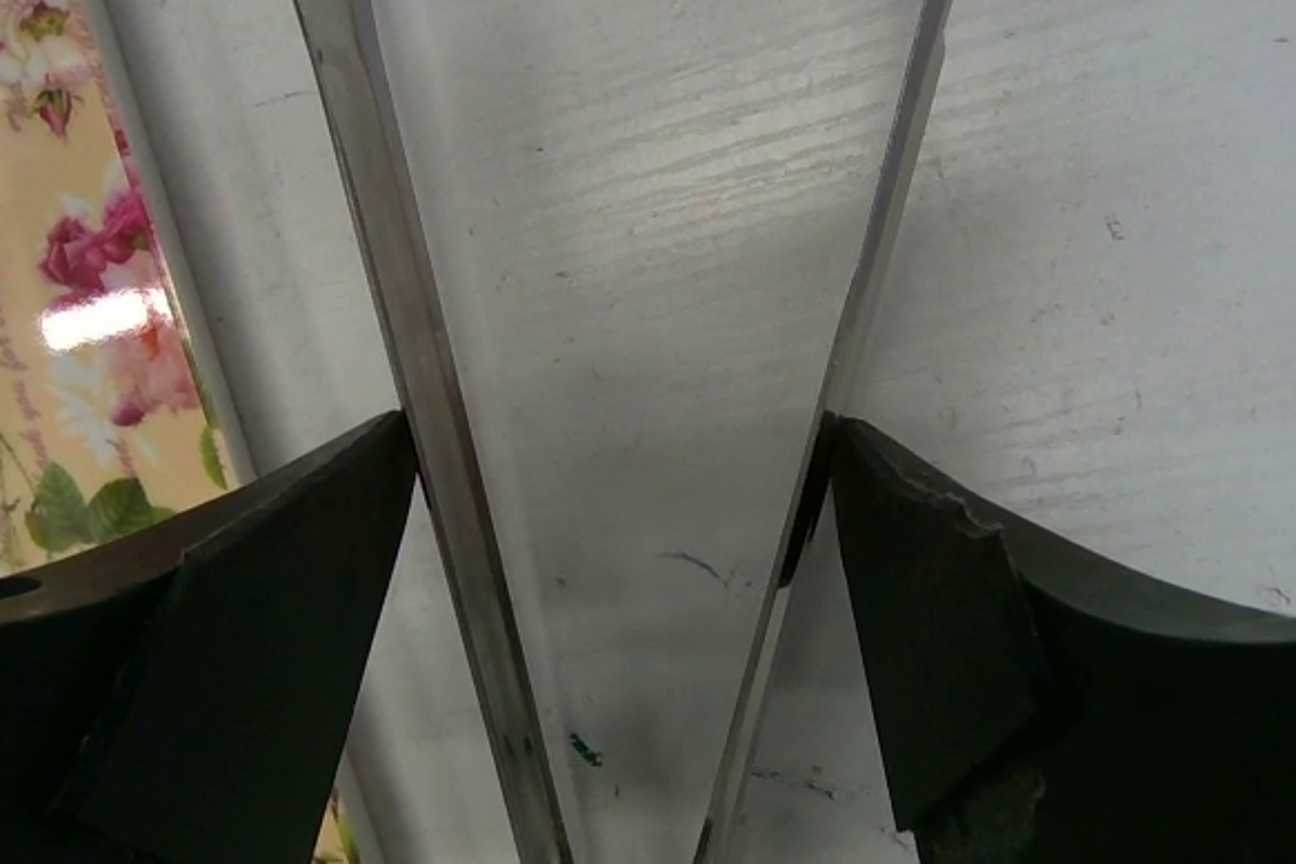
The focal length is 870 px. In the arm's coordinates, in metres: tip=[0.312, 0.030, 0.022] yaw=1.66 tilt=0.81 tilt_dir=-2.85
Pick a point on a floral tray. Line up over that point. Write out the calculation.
Floral tray: pixel (81, 418)
Spot straight below the gripper: (633, 429)
Gap right in the image ≈ -0.116 m
Gap up in the image ≈ -0.003 m
Image right, in the arm's axes = (cos(yaw), sin(yaw)) = (cos(1.66), sin(1.66)) = (-0.089, 0.996)
Image up, in the arm's axes = (-sin(yaw), cos(yaw)) = (-0.996, -0.089)
Move = gap right · image right + gap up · image up = -0.116 · (-0.089, 0.996) + (-0.003) · (-0.996, -0.089) = (0.013, -0.115) m
New position = tip + move = (0.312, 0.030) + (0.013, -0.115) = (0.325, -0.085) m
Distance to move = √(0.013² + (-0.115)²) = 0.116 m
Lined up before the move (within 0.02 m)? 0.116 ≥ 0.02, so no
